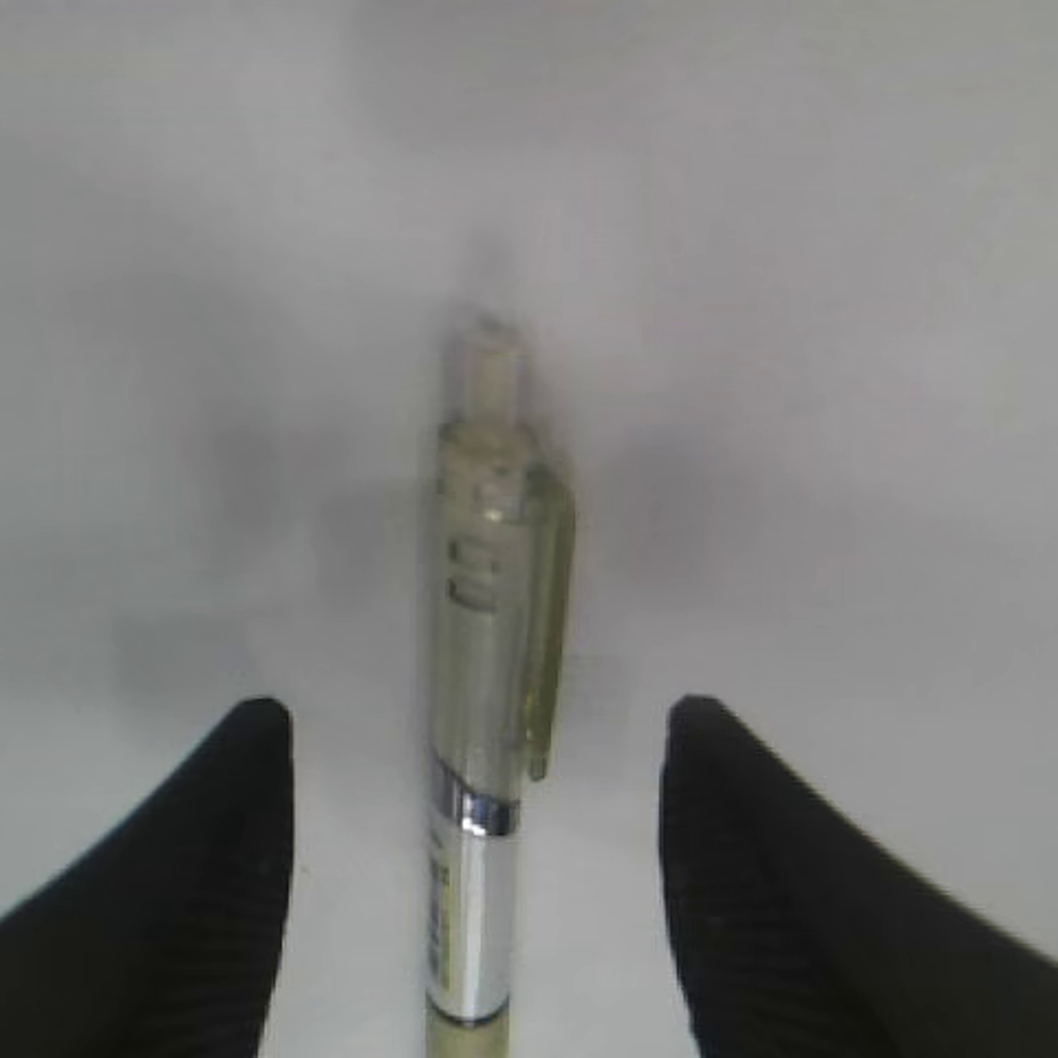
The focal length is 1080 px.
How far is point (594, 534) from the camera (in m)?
0.12
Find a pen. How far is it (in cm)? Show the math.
Pixel: (490, 730)
Opposite edges: (429, 686), (559, 687)
Apparent span = √((559 - 429)² + (687 - 686)²) = 130 px
Physical span ≈ 1.6 cm
Distance from the camera = focal length × physical span / apparent span = 1080 × 1.6 / 130 = 13.3 cm
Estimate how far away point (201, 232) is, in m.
0.11
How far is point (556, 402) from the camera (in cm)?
11.7
